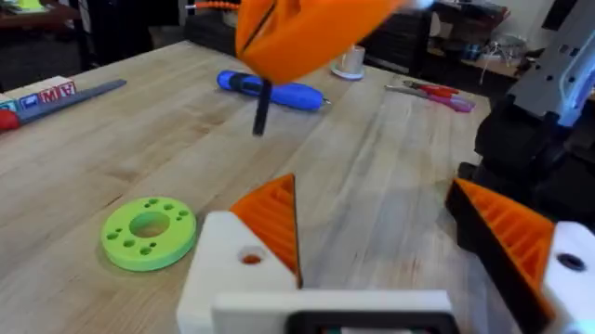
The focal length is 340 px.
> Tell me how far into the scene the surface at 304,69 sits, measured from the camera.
11.5 cm
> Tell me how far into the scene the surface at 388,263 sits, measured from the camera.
36.8 cm
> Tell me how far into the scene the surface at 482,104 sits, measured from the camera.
80.3 cm
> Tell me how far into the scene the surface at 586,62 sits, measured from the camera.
33.6 cm
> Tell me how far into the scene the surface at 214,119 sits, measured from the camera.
56.9 cm
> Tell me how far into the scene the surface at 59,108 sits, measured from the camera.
52.5 cm
